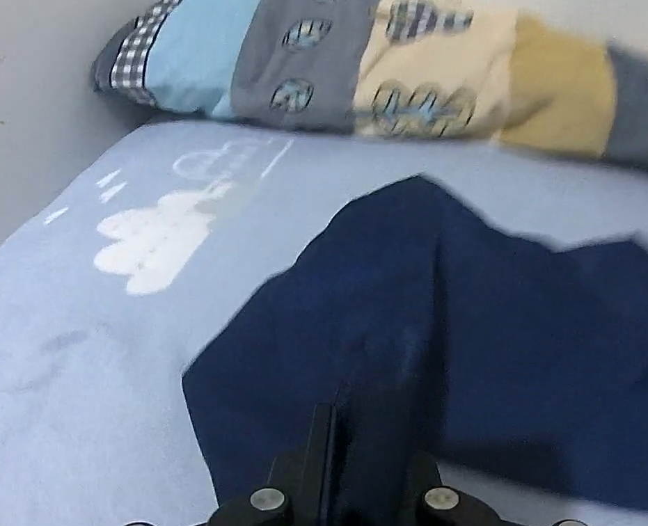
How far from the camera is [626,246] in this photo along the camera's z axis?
0.847 feet

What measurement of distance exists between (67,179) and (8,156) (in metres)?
0.10

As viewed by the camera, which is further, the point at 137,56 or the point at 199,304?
the point at 137,56

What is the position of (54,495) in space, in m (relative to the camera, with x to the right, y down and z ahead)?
(-0.139, 0.111, 0.159)

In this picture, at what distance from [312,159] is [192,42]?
210mm

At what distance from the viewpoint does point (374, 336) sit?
19.0cm

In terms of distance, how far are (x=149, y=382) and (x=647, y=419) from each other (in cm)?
26.3

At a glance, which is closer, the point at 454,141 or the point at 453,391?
the point at 453,391

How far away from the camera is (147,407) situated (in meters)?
0.20

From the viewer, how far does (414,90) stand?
38.3 centimetres

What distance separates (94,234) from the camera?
0.34 metres

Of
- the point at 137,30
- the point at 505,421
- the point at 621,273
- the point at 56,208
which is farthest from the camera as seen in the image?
the point at 137,30

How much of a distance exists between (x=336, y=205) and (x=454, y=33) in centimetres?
22.6

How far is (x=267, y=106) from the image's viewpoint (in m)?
0.43

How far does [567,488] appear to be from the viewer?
145 mm

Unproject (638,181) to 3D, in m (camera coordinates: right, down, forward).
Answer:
(0.324, -0.095, 0.352)

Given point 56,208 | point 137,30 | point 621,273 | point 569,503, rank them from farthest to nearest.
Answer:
1. point 137,30
2. point 56,208
3. point 621,273
4. point 569,503

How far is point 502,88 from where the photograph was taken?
36.1cm

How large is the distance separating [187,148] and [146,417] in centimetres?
33.3

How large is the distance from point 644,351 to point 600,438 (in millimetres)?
66

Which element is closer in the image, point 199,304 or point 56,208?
point 199,304

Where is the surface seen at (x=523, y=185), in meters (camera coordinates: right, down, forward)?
(0.174, -0.072, 0.345)

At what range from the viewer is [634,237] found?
0.27 meters
